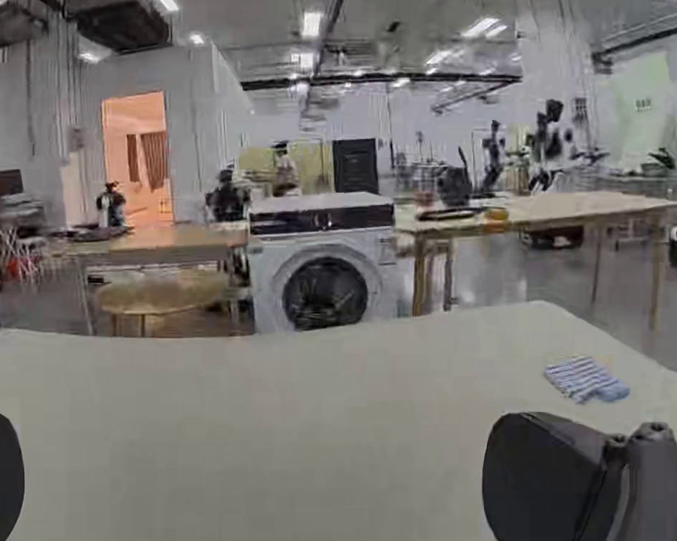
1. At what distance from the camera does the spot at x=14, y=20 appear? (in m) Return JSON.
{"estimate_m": 3.58}
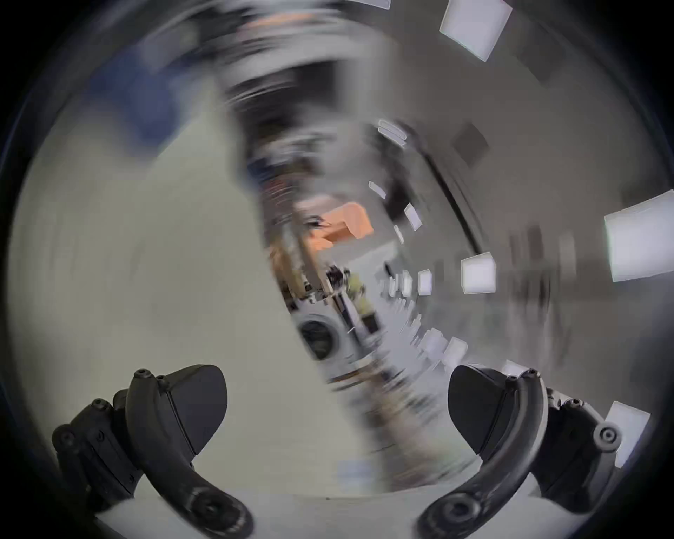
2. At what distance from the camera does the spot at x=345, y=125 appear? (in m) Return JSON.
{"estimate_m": 4.40}
